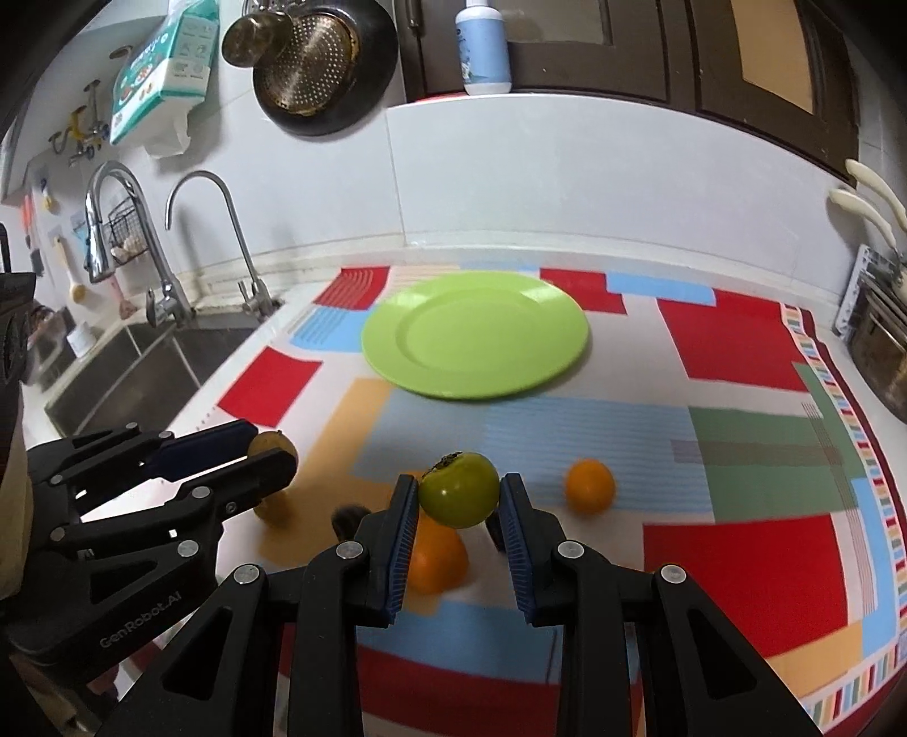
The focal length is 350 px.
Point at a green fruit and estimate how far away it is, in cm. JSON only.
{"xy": [458, 492], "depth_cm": 11.0}
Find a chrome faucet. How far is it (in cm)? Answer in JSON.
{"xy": [259, 303], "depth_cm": 45.8}
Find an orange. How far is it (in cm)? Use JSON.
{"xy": [590, 490], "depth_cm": 18.0}
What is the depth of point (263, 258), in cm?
51.9
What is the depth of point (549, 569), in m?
0.071
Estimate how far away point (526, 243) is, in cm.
41.7
